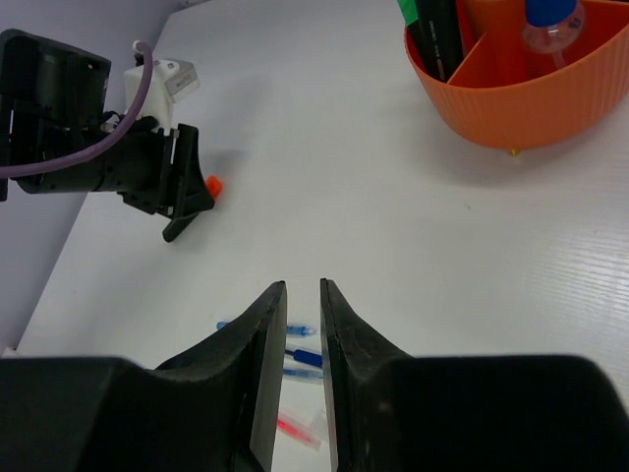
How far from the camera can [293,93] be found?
0.481 m

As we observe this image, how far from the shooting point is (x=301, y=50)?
1.646 ft

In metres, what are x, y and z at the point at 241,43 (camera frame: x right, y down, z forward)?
(-0.115, -0.298, 0.590)

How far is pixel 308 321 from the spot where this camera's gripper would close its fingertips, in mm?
214

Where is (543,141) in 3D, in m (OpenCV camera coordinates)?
(0.161, -0.069, 0.272)

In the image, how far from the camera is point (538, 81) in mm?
221

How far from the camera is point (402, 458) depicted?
29mm

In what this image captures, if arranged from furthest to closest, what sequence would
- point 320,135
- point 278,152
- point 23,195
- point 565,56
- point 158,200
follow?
point 23,195 → point 278,152 → point 320,135 → point 158,200 → point 565,56

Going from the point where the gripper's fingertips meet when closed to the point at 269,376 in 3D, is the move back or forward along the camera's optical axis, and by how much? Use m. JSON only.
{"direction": "back", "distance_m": 0.055}

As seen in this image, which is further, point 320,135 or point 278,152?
point 278,152

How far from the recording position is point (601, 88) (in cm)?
23.6

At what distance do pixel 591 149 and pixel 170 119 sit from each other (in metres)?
0.362

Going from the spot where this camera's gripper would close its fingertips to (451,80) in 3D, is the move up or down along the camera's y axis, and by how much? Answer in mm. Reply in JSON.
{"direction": "up", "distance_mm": 122}

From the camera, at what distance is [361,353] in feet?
0.265

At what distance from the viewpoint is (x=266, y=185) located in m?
0.449

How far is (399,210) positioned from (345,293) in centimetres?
8.7

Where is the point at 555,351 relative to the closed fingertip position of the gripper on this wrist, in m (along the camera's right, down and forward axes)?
(0.159, 0.053, 0.097)

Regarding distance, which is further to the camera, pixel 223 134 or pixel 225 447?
pixel 223 134

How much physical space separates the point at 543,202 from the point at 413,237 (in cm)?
10.0

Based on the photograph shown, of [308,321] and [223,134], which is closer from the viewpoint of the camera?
[308,321]

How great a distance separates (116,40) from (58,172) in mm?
549

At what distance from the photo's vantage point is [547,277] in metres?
0.263

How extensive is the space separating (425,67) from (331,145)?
14.9cm

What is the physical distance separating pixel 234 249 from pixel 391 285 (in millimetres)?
197

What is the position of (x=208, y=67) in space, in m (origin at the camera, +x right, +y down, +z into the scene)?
(-0.173, -0.275, 0.619)

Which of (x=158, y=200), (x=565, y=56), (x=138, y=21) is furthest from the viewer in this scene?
(x=138, y=21)

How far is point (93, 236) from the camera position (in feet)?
2.088
